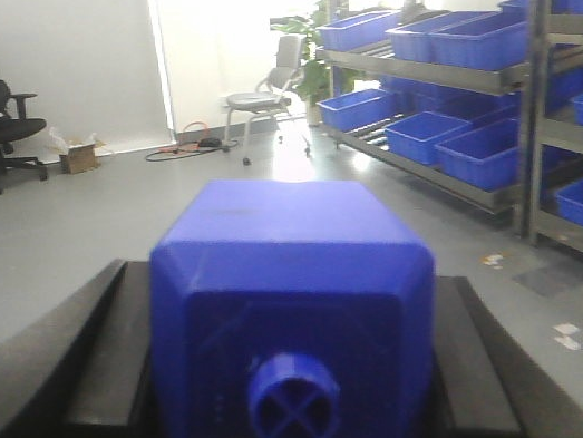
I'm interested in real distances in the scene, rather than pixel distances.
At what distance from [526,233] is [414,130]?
0.950 metres

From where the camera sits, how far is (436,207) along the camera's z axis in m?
2.887

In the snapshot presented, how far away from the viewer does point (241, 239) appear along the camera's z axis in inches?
3.24

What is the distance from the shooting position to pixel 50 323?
0.285 feet

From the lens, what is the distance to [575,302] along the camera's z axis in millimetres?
1999

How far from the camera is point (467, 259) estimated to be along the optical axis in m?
2.350

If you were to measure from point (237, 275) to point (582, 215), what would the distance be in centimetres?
233.4

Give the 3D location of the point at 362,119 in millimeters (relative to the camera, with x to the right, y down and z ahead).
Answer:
(484, -672, 3700)

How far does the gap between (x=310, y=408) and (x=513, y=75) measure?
2.505 m

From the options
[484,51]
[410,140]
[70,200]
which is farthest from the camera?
[70,200]

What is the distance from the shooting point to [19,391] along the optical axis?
0.068 meters

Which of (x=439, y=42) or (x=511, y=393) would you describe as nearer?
(x=511, y=393)

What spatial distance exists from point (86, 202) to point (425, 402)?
3.500m

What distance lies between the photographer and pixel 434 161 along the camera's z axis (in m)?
2.778

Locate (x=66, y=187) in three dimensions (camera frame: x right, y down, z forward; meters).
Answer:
(-1.498, -0.209, 3.635)

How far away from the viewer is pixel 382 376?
77mm

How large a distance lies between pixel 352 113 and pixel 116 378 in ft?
12.050

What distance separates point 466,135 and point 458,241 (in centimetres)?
57.4

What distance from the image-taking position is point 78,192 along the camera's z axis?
353.9 centimetres

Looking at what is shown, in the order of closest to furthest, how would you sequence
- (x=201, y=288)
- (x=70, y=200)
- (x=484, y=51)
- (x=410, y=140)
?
1. (x=201, y=288)
2. (x=484, y=51)
3. (x=410, y=140)
4. (x=70, y=200)

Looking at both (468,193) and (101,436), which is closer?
(101,436)

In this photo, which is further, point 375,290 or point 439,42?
point 439,42

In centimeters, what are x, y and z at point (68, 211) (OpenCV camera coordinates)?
(-130.8, -4.7, 321.3)
